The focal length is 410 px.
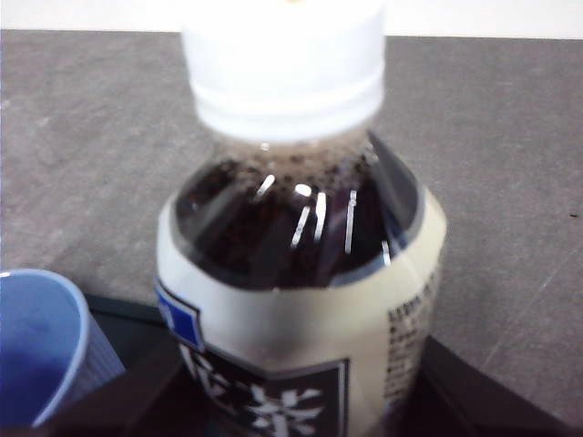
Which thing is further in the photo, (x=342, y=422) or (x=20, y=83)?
(x=20, y=83)

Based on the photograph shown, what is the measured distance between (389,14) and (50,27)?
495 mm

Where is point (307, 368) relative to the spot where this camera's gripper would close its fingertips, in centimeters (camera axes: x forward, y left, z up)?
(-5.3, -0.1, 0.4)

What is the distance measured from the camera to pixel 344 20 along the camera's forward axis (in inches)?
2.63

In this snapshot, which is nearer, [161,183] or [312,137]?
[312,137]

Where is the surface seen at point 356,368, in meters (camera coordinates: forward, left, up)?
(0.073, -0.010, -0.027)

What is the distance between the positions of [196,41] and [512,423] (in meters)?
0.08

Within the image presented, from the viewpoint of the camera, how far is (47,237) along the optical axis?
0.33 m

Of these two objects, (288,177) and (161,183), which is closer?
(288,177)

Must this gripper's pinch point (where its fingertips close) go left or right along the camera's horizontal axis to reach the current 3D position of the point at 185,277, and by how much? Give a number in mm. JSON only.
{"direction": "left", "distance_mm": 21}

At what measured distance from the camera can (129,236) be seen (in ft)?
1.07

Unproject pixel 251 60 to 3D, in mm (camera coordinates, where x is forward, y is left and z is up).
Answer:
(63, 7, 24)

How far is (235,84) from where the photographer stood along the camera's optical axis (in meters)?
0.07

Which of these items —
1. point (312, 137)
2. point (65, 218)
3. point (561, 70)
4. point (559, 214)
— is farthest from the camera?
point (561, 70)

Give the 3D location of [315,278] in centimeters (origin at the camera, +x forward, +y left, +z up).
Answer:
(6.9, -0.3, -1.0)

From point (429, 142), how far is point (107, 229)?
286mm

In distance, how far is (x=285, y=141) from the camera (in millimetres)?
70

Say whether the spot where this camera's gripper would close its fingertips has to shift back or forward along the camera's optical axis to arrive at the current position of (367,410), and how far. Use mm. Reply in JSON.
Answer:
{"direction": "back", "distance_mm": 43}

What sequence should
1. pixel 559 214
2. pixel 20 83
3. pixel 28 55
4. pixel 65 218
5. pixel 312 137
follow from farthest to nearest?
pixel 28 55
pixel 20 83
pixel 65 218
pixel 559 214
pixel 312 137

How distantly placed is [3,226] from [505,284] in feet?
1.28

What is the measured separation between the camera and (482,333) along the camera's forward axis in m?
0.25

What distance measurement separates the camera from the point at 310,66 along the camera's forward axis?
0.07 meters

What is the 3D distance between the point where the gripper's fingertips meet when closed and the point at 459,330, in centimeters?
16.5

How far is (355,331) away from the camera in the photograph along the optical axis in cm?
7.1

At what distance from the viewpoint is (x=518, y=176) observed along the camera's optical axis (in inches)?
13.15

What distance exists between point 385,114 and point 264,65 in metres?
0.37

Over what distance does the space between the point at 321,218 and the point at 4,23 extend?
0.78m
